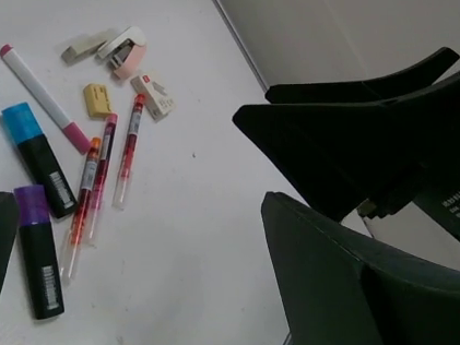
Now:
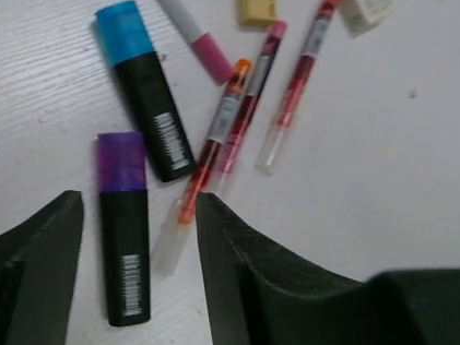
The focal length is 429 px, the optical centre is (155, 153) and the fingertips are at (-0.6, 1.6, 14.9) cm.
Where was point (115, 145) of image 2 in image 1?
[26, 194]
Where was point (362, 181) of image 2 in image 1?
[176, 210]
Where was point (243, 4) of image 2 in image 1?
[90, 104]
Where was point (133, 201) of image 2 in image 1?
[42, 230]
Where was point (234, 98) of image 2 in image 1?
[94, 162]
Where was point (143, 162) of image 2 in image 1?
[45, 204]
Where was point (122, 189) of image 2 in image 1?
[34, 223]
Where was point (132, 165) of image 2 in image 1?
[39, 206]
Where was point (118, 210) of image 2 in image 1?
[33, 237]
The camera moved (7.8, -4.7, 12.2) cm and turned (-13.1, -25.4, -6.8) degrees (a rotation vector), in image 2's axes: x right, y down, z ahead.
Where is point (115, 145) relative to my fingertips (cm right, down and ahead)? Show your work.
Match in image 1: (26, 194)
Lens distortion: small
Without the rotation = (26, 194) rotated by (13.1, 25.4, 6.8) degrees = (223, 90)
Parallax in x = 223 - 115 = 108 px
Pixels from centre = 223 - 155 = 68 px
Depth = (focal length * move right - pixels from centre * move ahead) / parallax = (429 * 7.8 - 68 * 12.2) / 108 = (3346.2 - 829.6) / 108 = 2516.6 / 108 = 23.3 cm
Right of the camera = (x - centre x) * depth / focal length = (115 - 155) * 23.3 / 429 = -2.2 cm
Down from the camera = (y - centre y) * depth / focal length = (145 - 153) * 23.3 / 429 = -0.4 cm
From the fingertips = (right, down, depth) - fingertips = (-2.2, -0.4, 23.3) - (-0.6, 1.6, 14.9) = (-1.6, -2.0, 8.4) cm
Between the fingers? no
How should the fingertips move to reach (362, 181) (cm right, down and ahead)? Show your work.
Match in image 1: (176, 210)
Lens distortion: small
Without the rotation = (176, 210) rotated by (13.1, 25.4, 6.8) degrees = (383, 126)
Parallax in y = 126 - 181 = -55 px
Pixels from centre = 126 - 153 = -27 px
Depth = (focal length * move down - pixels from centre * move ahead) / parallax = (429 * (-4.7) - (-27) * 12.2) / (-55) = (-2016.3 - (-329.4)) / (-55) = -1686.9 / (-55) = 30.7 cm
Right of the camera: about 15.0 cm
Down from the camera: about 2.0 cm
From the fingertips = (right, down, depth) - fingertips = (15.0, 2.0, 30.7) - (-0.6, 1.6, 14.9) = (15.6, 0.4, 15.8) cm
Between the fingers? no
